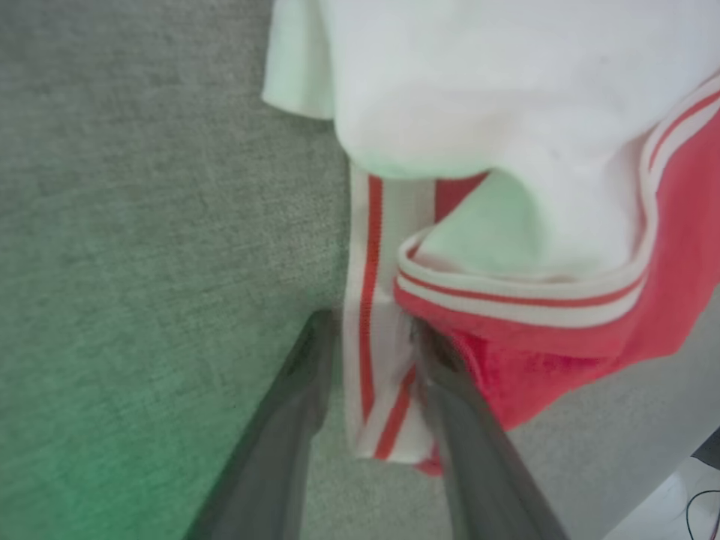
The estimated depth of point x=157, y=211 from the camera is 0.071m.
The straight-line distance between point x=112, y=256 and point x=199, y=157 is 0.025m.
The z-distance from the camera to point x=185, y=498 is 0.081m.
Relative to the camera, point x=23, y=427 sits at a depth of 0.067m.
